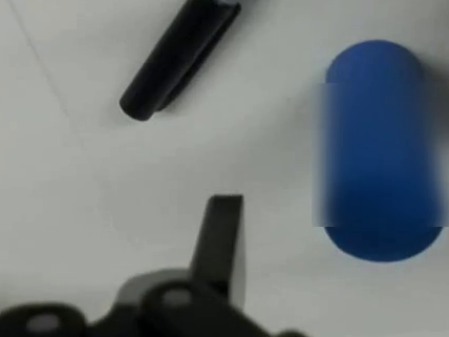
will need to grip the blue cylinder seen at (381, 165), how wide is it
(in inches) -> 1.0 inches or so.
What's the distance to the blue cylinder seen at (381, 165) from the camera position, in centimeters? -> It's roughly 17.2 centimeters from the lens.
